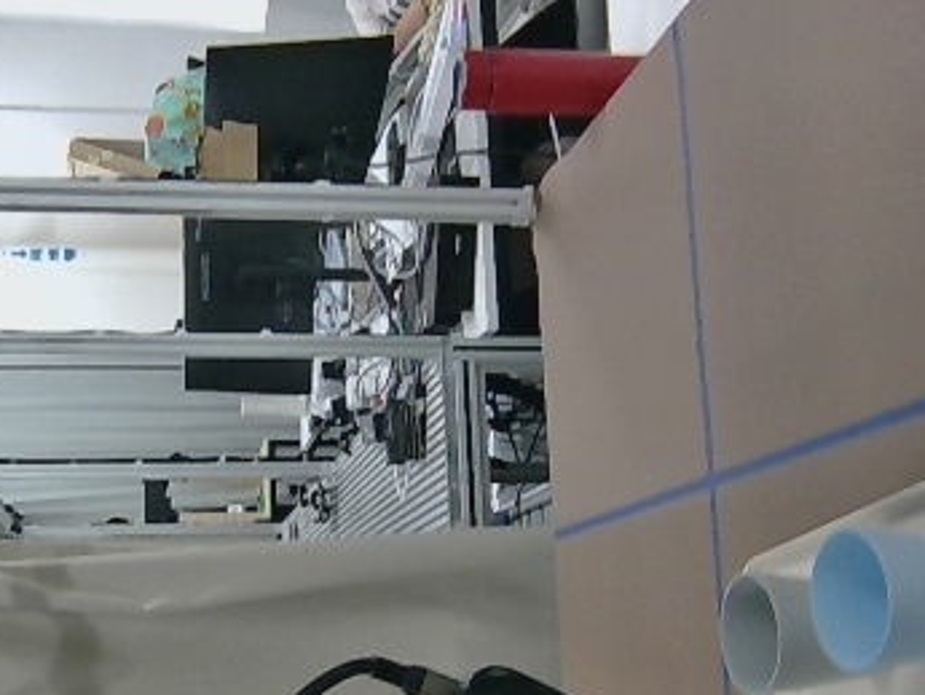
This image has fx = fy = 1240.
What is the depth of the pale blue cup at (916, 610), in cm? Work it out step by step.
Actual size: about 6.6 cm
Opposite edges: (905, 532), (923, 657)
Size in pixels = sqrt((923 - 905)^2 + (657 - 532)^2) = 126 px
Depth = focal length * actual size / size in pixels = 1240 * 6.6 / 126 = 65.0 cm
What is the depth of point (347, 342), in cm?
206.0
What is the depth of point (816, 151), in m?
0.850
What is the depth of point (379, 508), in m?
2.544
